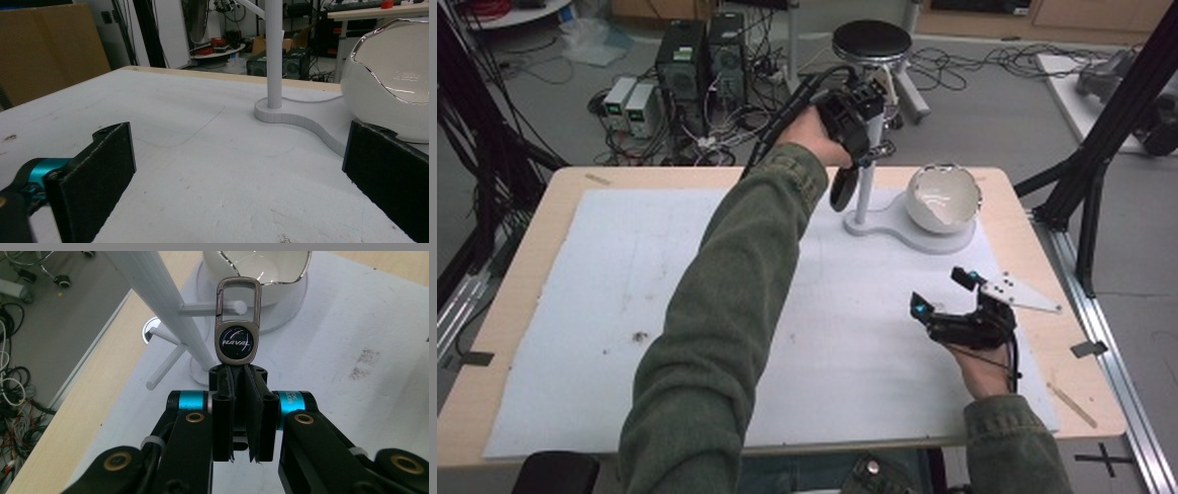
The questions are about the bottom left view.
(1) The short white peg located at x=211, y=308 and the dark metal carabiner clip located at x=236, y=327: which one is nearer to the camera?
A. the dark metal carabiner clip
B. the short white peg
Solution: A. the dark metal carabiner clip
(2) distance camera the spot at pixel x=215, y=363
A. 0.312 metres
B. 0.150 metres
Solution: A. 0.312 metres
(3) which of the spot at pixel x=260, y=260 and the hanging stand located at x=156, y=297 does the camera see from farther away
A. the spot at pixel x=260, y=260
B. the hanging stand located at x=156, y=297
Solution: A. the spot at pixel x=260, y=260
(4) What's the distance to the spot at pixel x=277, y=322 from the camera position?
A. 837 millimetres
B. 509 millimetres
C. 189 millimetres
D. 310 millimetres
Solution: D. 310 millimetres
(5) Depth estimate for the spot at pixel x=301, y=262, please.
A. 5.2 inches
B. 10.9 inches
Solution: B. 10.9 inches
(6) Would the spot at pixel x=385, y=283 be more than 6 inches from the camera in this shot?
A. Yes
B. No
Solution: A. Yes
